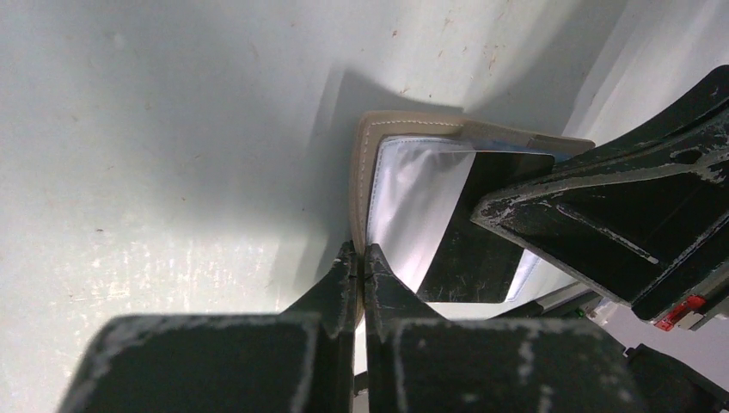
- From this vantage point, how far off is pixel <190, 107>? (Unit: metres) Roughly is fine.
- The camera is 0.09 m from pixel <190, 107>.
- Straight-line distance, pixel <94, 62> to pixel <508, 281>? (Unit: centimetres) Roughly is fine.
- Approximately 19 cm.
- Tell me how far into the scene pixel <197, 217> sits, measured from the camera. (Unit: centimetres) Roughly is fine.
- Estimated at 11 cm.
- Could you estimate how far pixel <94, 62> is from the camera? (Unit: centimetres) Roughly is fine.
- The camera is 8 cm from pixel <94, 62>.
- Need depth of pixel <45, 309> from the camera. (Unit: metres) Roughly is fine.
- Its depth is about 0.10 m.
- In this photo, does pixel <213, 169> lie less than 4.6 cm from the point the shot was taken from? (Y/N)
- N.
